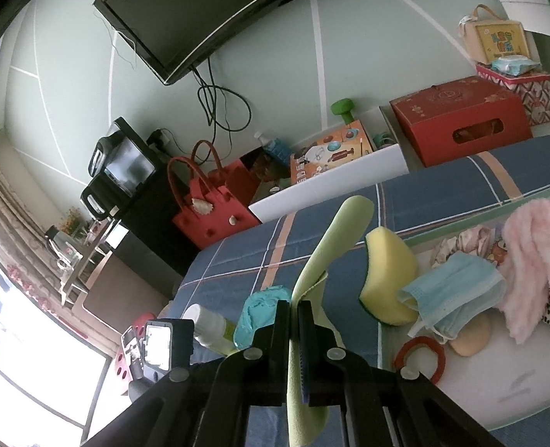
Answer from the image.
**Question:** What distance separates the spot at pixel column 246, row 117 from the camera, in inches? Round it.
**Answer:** 31

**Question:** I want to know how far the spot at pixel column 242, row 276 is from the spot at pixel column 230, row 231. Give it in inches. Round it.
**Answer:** 11

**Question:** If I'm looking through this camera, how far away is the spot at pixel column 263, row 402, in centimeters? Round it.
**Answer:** 6

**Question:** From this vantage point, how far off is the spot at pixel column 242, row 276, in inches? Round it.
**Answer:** 19

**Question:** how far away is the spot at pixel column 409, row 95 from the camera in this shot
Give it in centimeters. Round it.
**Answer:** 57

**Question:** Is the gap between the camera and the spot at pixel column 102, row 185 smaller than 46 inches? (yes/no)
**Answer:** yes

